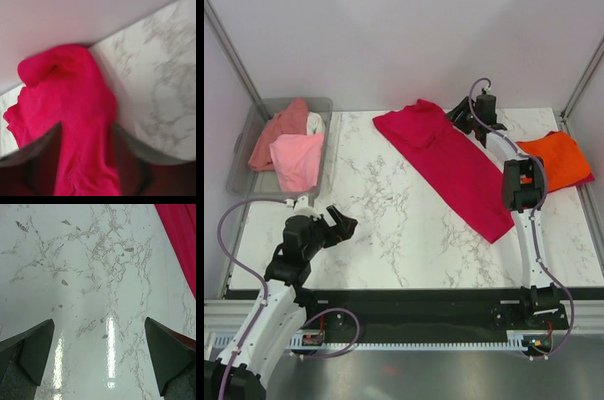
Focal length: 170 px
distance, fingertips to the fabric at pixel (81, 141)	45 millimeters
